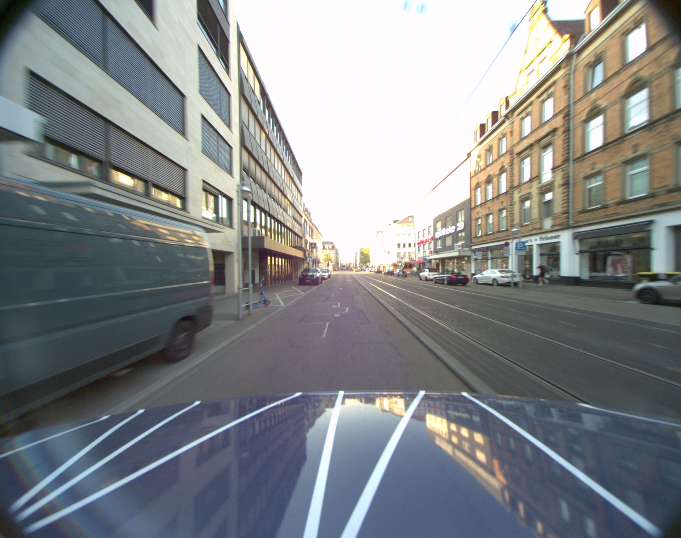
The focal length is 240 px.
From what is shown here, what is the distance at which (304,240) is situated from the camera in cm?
4014

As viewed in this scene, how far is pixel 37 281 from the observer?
218cm

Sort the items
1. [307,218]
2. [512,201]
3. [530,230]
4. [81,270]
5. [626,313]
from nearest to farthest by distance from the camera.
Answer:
[81,270] → [626,313] → [530,230] → [512,201] → [307,218]

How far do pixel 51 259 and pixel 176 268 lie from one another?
5.70 ft

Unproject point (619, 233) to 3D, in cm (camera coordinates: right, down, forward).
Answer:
(1625, -225, 1398)

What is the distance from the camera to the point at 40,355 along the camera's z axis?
2193 millimetres

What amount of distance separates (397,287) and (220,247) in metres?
12.4

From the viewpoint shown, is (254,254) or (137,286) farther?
(254,254)

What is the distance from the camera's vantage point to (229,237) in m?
14.2

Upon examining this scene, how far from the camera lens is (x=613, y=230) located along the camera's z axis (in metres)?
14.4

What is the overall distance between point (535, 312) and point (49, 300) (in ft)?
35.8

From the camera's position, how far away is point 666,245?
12.2 m

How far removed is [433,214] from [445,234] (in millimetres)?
6530

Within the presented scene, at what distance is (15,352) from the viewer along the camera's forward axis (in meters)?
2.05

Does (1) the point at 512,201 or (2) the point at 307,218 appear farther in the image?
(2) the point at 307,218

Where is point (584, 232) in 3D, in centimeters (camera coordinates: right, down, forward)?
(1642, -264, 1621)

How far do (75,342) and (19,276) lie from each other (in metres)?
0.82

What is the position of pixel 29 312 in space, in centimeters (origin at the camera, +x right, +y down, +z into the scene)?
(-277, 36, 212)

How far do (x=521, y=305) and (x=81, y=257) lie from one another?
1216 cm

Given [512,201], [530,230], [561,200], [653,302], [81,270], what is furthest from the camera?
[512,201]

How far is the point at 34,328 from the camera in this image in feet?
7.06

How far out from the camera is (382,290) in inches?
642

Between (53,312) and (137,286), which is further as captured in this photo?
(137,286)
